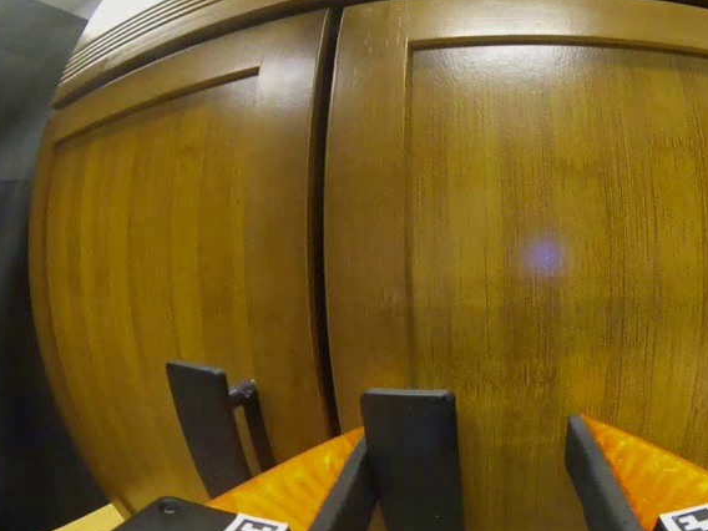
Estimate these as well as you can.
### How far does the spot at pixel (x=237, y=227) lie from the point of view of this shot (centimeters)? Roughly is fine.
16 centimeters

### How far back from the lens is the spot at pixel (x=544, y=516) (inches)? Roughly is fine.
5 inches

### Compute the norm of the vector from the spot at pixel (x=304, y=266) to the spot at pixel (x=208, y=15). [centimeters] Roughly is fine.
17 centimeters

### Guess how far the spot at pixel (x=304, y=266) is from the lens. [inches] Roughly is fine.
6 inches

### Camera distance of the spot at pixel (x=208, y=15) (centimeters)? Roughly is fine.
17 centimeters

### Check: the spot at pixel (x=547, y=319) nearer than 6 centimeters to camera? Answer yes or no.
no

